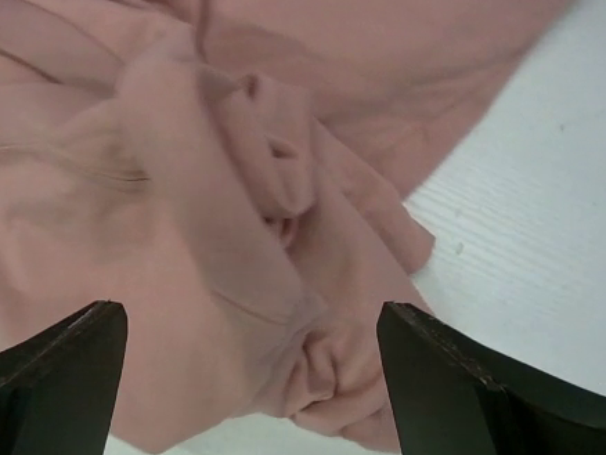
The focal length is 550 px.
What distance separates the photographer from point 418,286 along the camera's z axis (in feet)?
0.830

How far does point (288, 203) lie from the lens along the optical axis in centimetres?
21.4

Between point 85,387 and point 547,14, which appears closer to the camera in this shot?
point 85,387

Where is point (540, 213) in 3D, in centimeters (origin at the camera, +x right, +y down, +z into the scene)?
(10.5, -0.6, 25.2)

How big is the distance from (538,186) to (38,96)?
21.9 cm

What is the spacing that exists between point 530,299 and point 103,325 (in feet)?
0.652

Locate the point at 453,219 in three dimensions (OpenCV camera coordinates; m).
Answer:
(0.066, -0.004, 0.251)

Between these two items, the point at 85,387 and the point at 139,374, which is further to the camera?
the point at 139,374

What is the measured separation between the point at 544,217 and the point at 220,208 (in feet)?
0.495

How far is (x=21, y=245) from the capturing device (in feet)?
0.789

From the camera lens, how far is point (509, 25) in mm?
243

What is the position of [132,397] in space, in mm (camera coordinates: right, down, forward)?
(-71, 70, 218)

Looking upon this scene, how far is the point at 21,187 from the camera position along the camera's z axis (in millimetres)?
232

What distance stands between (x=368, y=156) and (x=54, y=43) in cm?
14.2

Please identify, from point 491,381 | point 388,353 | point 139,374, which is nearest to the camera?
point 491,381

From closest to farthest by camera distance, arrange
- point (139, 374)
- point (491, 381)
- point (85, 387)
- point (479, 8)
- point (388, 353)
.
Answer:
point (491, 381) → point (85, 387) → point (388, 353) → point (139, 374) → point (479, 8)

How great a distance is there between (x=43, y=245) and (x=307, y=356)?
0.129m

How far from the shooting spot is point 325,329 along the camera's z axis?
24.2 centimetres

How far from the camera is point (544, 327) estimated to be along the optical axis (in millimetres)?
258

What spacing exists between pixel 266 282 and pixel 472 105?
123 mm

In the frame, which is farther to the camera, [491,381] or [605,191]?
[605,191]

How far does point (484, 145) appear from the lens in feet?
0.814

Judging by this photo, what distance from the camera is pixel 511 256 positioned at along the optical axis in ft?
0.833
